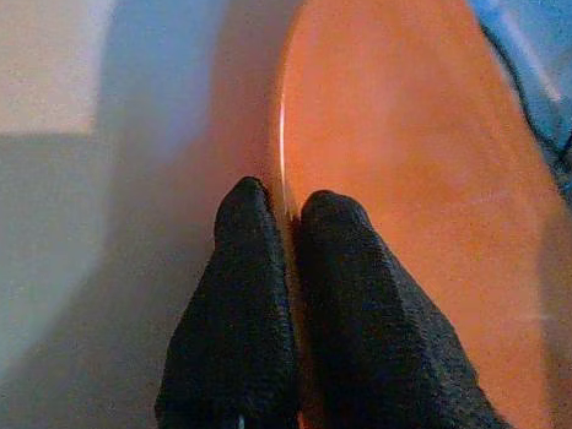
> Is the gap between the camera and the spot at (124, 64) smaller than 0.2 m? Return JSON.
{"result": true}
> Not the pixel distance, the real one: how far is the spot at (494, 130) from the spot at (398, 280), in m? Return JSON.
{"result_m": 0.16}
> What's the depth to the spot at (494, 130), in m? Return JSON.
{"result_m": 0.21}
